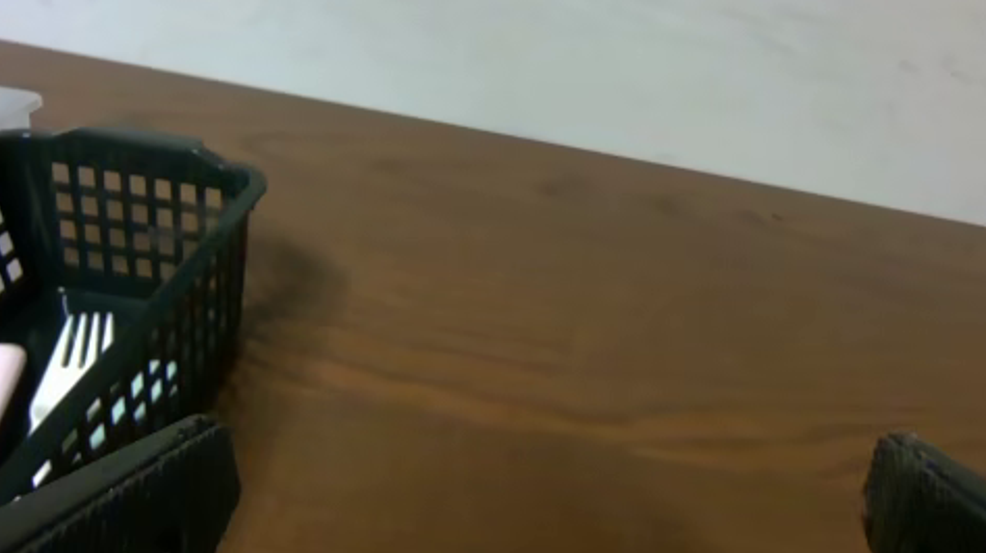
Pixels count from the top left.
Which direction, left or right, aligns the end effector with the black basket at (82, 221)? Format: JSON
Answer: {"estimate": "left"}
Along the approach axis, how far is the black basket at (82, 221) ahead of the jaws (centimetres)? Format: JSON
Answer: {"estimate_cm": 23}
